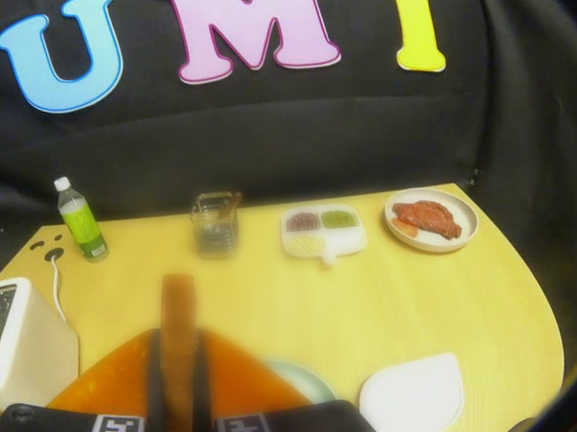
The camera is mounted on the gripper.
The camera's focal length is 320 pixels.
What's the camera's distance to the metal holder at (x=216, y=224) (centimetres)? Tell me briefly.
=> Approximately 54.1 centimeters.
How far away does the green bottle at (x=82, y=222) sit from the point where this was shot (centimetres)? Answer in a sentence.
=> That's 51.8 centimeters.
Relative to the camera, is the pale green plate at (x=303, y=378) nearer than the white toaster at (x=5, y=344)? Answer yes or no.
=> No
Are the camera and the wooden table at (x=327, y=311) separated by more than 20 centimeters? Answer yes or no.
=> Yes
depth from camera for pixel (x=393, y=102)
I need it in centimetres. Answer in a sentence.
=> I'd say 68.1 centimeters.
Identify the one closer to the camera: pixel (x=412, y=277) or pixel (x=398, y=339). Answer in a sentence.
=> The nearer one is pixel (x=398, y=339).
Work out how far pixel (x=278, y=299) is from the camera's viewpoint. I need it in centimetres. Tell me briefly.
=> Maybe 48.0 centimeters.
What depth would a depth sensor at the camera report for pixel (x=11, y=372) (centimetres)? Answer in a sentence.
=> I'd say 16.7 centimeters.
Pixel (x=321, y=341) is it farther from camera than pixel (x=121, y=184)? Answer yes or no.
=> No
